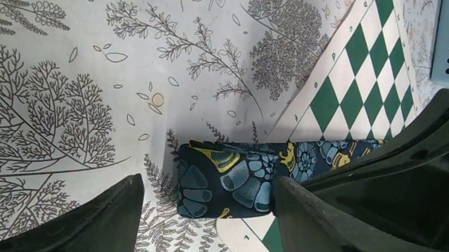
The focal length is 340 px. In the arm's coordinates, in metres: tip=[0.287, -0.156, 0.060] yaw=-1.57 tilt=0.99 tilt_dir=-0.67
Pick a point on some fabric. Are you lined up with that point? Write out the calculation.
Fabric: pixel (228, 172)
Spot straight below the gripper: (143, 164)
Error right in the picture ≈ 0.032 m
Error up in the picture ≈ -0.004 m
Picture right, in the arm's axes = (cos(yaw), sin(yaw)) = (cos(-1.57), sin(-1.57)) = (0.001, -1.000)
Picture up, in the arm's axes = (-sin(yaw), cos(yaw)) = (1.000, 0.001)
Move = error right * picture right + error up * picture up = 0.032 * (0.001, -1.000) + (-0.004) * (1.000, 0.001) = (-0.004, -0.032) m
Goal = tip + move = (0.287, -0.156) + (-0.004, -0.032) = (0.283, -0.188) m
Length of the move = sqrt((-0.004)^2 + (-0.032)^2) = 0.032 m
Lined up (within 0.02 m)? 0.032 >= 0.02, so no
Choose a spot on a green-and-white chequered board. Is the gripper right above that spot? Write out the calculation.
Green-and-white chequered board: pixel (355, 101)
Spot straight below the gripper: (143, 164)
Error right in the picture ≈ 0.244 m
Error up in the picture ≈ 0.028 m
Picture right, in the arm's axes = (cos(yaw), sin(yaw)) = (cos(-1.57), sin(-1.57)) = (0.001, -1.000)
Picture up, in the arm's axes = (-sin(yaw), cos(yaw)) = (1.000, 0.001)
Move = error right * picture right + error up * picture up = 0.244 * (0.001, -1.000) + 0.028 * (1.000, 0.001) = (0.028, -0.244) m
Goal = tip + move = (0.287, -0.156) + (0.028, -0.244) = (0.315, -0.400) m
Length of the move = sqrt(0.028^2 + (-0.244)^2) = 0.246 m
Lined up (within 0.02 m)? 0.246 >= 0.02, so no
